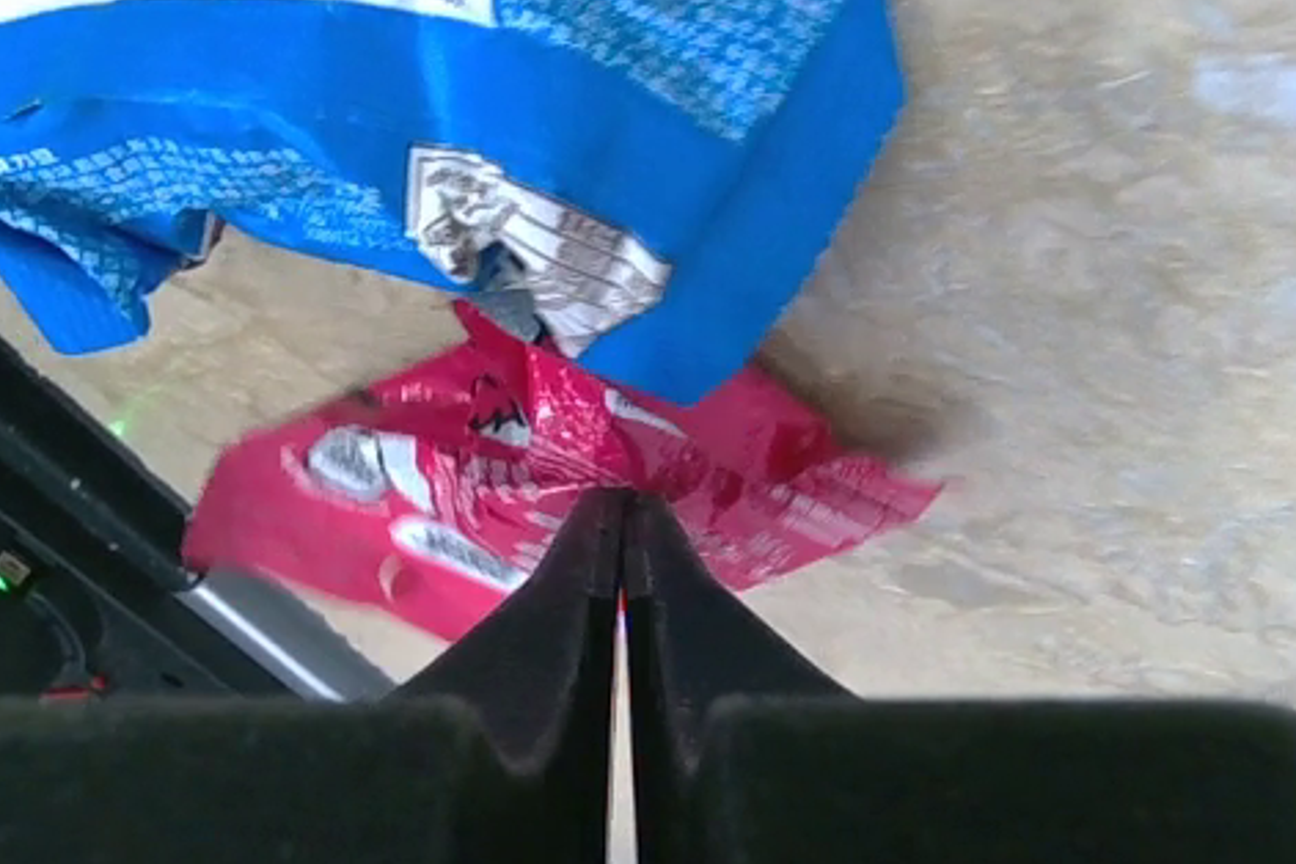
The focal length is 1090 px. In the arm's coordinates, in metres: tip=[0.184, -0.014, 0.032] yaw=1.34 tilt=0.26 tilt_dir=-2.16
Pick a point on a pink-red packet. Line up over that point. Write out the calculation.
Pink-red packet: pixel (419, 491)
Going straight down, the gripper lands at: (633, 470)
Offset right in the image ≈ -0.032 m
Offset up in the image ≈ -0.009 m
Image right, in the arm's axes = (cos(yaw), sin(yaw)) = (cos(1.34), sin(1.34)) = (0.229, 0.973)
Image up, in the arm's axes = (-sin(yaw), cos(yaw)) = (-0.973, 0.229)
Move = offset right · image right + offset up · image up = -0.032 · (0.229, 0.973) + (-0.009) · (-0.973, 0.229) = (0.001, -0.033) m
Goal = tip + move = (0.184, -0.014) + (0.001, -0.033) = (0.185, -0.047) m
Length of the move = √(0.001² + (-0.033)²) = 0.033 m
Lined up before moving (within 0.02 m)? 0.033 ≥ 0.02, so no
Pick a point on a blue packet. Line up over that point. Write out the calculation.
Blue packet: pixel (614, 138)
Going straight down, the gripper lands at: (633, 470)
Offset right in the image ≈ 0.000 m
Offset up in the image ≈ 0.058 m
Image right, in the arm's axes = (cos(yaw), sin(yaw)) = (cos(1.34), sin(1.34)) = (0.229, 0.973)
Image up, in the arm's axes = (-sin(yaw), cos(yaw)) = (-0.973, 0.229)
Move = offset right · image right + offset up · image up = 0.000 · (0.229, 0.973) + 0.058 · (-0.973, 0.229) = (-0.056, 0.013) m
Goal = tip + move = (0.184, -0.014) + (-0.056, 0.013) = (0.128, -0.001) m
Length of the move = √((-0.056)² + 0.013²) = 0.057 m
Lined up before moving (within 0.02 m)? 0.057 ≥ 0.02, so no
